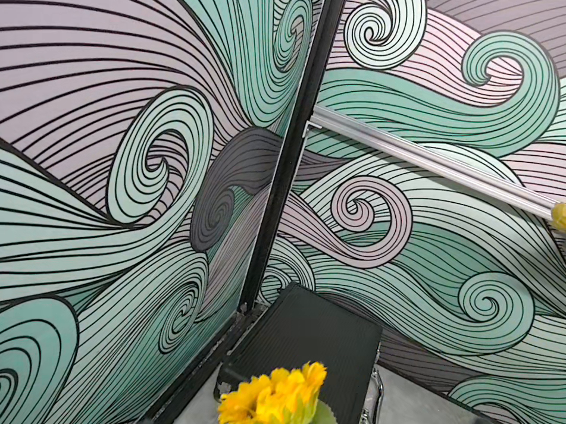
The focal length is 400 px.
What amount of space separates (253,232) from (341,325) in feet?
0.76

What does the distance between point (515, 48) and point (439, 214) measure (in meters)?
0.28

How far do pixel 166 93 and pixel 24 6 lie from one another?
144 millimetres

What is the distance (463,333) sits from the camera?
0.75 m

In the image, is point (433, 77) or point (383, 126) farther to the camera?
point (383, 126)

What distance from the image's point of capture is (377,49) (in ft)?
2.23

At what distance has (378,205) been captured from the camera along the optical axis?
0.75 m

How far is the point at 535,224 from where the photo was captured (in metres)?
0.66

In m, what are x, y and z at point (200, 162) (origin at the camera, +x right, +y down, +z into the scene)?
(-0.094, -0.053, 0.474)

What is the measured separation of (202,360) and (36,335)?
0.40 metres

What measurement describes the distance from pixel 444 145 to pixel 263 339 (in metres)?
0.43

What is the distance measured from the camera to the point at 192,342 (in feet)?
2.21

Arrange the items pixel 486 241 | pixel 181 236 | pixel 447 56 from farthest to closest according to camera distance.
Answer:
1. pixel 486 241
2. pixel 447 56
3. pixel 181 236

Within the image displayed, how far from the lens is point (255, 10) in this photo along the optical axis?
1.493 feet

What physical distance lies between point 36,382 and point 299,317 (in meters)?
0.44

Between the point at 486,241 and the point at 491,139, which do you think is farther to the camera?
the point at 486,241

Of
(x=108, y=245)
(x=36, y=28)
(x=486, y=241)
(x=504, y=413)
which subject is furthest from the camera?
(x=504, y=413)

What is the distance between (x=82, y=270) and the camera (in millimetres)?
358

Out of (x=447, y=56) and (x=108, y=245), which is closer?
(x=108, y=245)

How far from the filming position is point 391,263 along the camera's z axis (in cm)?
76.9

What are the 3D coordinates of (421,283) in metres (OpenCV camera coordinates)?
(0.269, 0.130, 0.758)

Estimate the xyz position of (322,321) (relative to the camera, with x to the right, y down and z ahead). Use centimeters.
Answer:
(7.6, 18.9, 73.4)

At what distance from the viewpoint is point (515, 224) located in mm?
671
